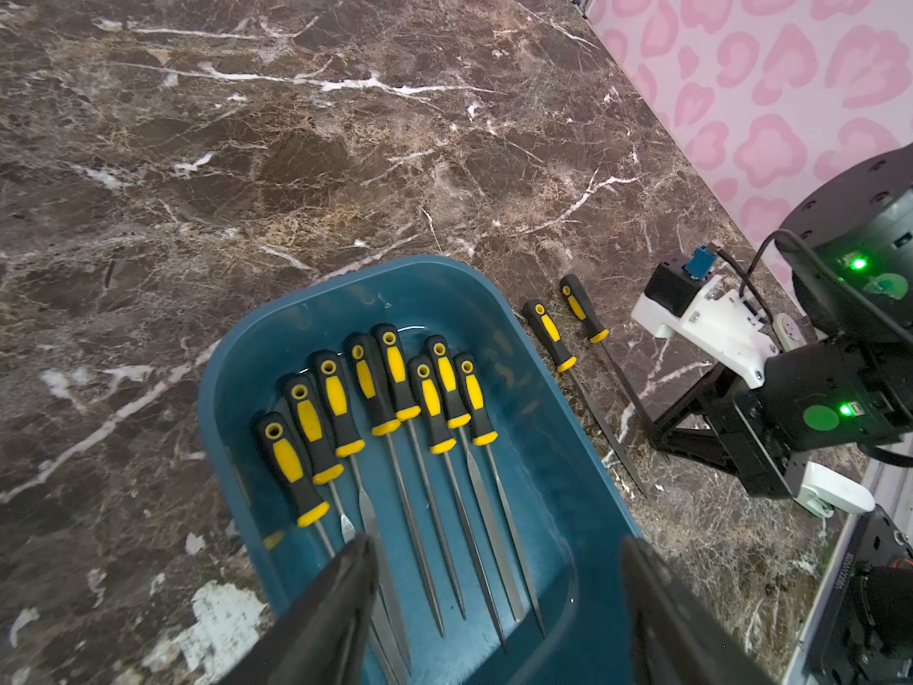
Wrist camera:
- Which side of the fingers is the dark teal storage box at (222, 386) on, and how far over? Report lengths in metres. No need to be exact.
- Roughly 0.13 metres left.
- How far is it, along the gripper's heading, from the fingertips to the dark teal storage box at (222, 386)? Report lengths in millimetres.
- Close to 86 millimetres.
